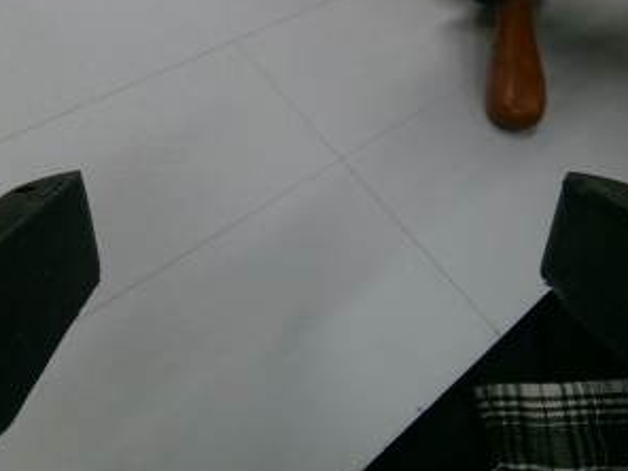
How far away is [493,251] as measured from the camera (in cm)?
21.9

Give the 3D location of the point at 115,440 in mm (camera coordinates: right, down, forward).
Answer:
(-69, 71, 157)

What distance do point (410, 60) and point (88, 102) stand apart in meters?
0.17

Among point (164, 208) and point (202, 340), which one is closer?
point (202, 340)

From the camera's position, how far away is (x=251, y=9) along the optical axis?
0.26 metres

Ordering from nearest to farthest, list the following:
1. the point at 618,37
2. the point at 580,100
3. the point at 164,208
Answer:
1. the point at 164,208
2. the point at 580,100
3. the point at 618,37

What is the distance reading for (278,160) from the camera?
22.0 cm

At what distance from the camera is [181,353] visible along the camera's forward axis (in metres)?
0.17

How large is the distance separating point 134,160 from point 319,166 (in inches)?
3.39

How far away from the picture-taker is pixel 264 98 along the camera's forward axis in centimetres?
23.5

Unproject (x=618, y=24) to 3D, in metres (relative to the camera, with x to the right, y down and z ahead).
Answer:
(0.203, -0.141, 0.315)

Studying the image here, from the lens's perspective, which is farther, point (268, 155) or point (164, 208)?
point (268, 155)

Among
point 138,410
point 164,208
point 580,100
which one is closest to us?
point 138,410

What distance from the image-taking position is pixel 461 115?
254 millimetres

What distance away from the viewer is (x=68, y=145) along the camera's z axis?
0.20 metres

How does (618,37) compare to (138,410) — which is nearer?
(138,410)

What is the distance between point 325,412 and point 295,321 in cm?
3.6

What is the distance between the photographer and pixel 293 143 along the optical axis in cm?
22.6

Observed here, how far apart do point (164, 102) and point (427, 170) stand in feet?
0.44

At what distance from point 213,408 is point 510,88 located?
21.8cm

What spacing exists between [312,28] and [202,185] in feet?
0.40

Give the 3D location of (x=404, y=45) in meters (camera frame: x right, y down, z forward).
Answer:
(0.052, -0.111, 0.270)

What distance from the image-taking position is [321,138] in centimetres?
23.0
